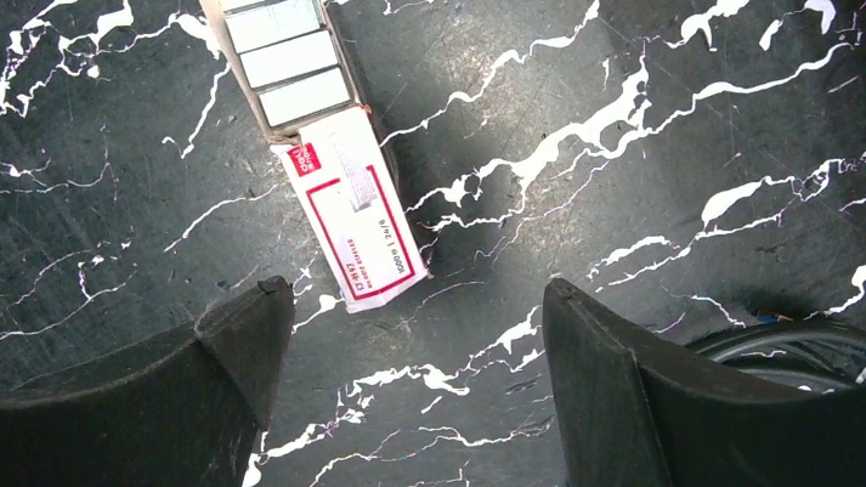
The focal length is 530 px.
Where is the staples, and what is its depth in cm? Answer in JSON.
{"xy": [287, 57], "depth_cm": 18.9}
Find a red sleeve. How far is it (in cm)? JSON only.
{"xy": [363, 221], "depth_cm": 18.3}
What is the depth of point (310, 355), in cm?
22.2
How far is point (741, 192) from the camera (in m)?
0.21
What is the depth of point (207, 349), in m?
0.10
